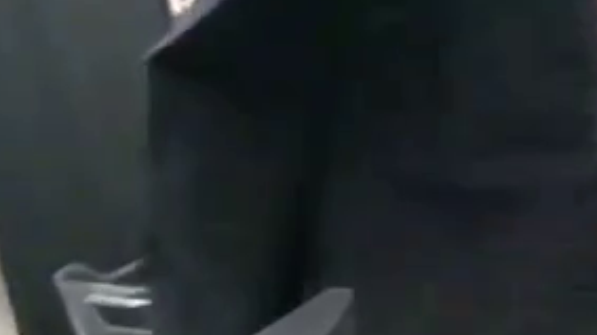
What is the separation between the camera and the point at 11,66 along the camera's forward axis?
1.715 meters

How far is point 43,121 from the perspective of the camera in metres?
1.766

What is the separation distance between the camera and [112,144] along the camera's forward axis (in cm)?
186.5

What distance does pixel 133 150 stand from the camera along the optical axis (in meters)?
1.895

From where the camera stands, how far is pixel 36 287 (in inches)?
70.38

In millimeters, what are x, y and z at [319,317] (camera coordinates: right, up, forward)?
(3, -20, 94)

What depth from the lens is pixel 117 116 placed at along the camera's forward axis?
6.115ft

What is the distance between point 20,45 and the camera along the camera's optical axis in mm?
1723

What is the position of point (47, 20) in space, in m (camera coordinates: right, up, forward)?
(-0.565, 0.340, 1.751)

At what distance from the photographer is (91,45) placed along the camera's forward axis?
1.819 meters

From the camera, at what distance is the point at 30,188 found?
5.774 ft

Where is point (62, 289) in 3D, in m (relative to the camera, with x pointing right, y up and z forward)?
(-0.175, -0.094, 0.565)
